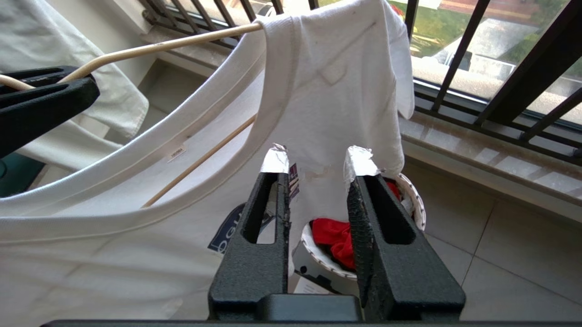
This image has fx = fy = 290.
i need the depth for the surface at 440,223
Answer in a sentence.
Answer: The distance between the camera and the surface at 440,223 comes out to 111.1 cm.
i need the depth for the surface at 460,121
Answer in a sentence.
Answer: The distance between the camera and the surface at 460,121 comes out to 88.0 cm.
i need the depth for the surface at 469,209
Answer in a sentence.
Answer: The distance between the camera and the surface at 469,209 comes out to 109.3 cm.
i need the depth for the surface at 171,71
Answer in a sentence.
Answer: The distance between the camera and the surface at 171,71 comes out to 160.4 cm.
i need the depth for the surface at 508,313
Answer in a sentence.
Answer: The distance between the camera and the surface at 508,313 comes out to 97.0 cm.
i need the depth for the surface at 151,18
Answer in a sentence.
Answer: The distance between the camera and the surface at 151,18 comes out to 136.2 cm.
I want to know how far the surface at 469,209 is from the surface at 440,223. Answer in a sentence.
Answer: distance from the surface at 469,209 to the surface at 440,223 is roughly 11.4 cm
